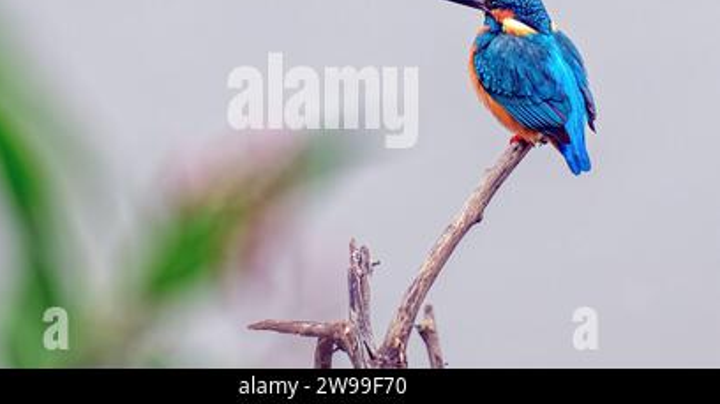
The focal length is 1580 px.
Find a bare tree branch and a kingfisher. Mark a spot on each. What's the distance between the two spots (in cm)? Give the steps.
Bare tree branch: pixel (412, 299), depth ≈ 92.4 cm
Kingfisher: pixel (530, 73), depth ≈ 99.3 cm
Gap across the image ≈ 15.5 cm
Depth gap = 99.3 − 92.4 = 6.9 cm
Total distance = √(gap across the image² + depth gap²) = √(15.5² + 6.9²) = 17.0 cm
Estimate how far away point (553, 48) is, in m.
1.00
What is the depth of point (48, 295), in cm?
65.5
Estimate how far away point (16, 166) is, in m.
0.63
